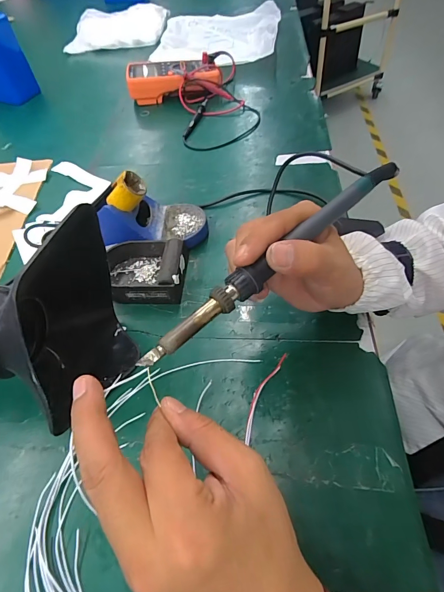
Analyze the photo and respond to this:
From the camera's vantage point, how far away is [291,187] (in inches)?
19.25

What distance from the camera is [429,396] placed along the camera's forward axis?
440 millimetres

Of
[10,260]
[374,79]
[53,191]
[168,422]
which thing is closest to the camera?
[168,422]

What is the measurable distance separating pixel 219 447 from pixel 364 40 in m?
2.14

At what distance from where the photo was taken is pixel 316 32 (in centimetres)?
151.2

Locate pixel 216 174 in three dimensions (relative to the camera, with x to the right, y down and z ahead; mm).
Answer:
(-9, -189, 535)

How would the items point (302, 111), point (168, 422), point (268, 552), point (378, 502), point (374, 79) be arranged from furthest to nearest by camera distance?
1. point (374, 79)
2. point (302, 111)
3. point (378, 502)
4. point (168, 422)
5. point (268, 552)

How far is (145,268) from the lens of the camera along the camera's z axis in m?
0.42

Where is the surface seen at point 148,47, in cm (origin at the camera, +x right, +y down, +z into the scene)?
(-18.4, -62.4, 85.7)

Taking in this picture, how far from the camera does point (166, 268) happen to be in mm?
385

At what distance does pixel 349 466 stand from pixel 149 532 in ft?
0.64

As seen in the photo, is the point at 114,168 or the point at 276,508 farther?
the point at 114,168

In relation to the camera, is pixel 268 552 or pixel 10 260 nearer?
pixel 268 552

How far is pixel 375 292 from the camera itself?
0.29m

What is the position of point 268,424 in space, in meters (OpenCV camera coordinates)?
(0.042, 0.115, 0.310)

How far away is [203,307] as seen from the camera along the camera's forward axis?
8.78 inches

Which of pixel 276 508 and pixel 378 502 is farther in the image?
pixel 378 502

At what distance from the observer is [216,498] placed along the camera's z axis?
0.528 ft

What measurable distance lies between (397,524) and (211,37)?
1.00 m

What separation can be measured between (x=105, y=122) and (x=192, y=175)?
260 mm

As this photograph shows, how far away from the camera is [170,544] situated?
0.14 m

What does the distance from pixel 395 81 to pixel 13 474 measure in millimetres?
2398

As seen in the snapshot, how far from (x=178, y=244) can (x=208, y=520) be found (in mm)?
306
